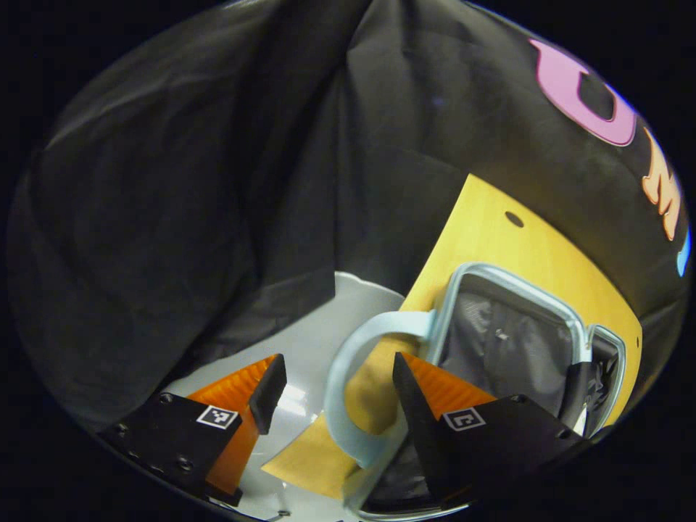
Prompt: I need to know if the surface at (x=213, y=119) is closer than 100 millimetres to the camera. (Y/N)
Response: N.

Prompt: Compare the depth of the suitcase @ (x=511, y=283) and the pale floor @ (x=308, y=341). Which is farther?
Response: My answer is the pale floor.

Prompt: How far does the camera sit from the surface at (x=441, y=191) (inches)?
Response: Somewhere near 22.6 inches.

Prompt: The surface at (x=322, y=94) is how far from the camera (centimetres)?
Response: About 39.3 centimetres from the camera.

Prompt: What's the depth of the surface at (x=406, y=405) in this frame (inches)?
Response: About 3.7 inches from the camera.

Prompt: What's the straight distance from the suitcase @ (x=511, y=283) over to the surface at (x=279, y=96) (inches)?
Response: I get 19.9 inches.

